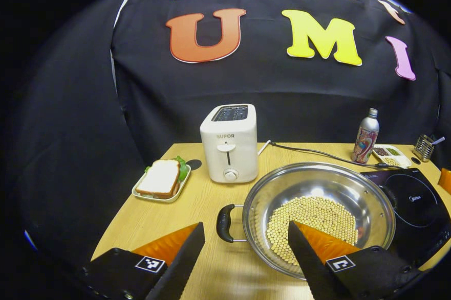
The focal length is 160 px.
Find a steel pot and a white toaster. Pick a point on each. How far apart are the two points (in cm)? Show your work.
Steel pot: at (310, 179), depth: about 31.5 cm
White toaster: at (229, 129), depth: about 30.3 cm
Difference in the image plane: about 19.7 cm
Depth difference = 31.5 - 30.3 = 1.2 cm
Total distance = sqrt(difference in the image plane^2 + depth difference^2) = sqrt(19.7^2 + 1.2^2) = 19.7 cm
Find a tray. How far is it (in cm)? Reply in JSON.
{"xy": [135, 194], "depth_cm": 31.3}
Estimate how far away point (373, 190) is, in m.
0.25
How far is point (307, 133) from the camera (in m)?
0.64
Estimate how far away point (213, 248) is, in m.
0.23
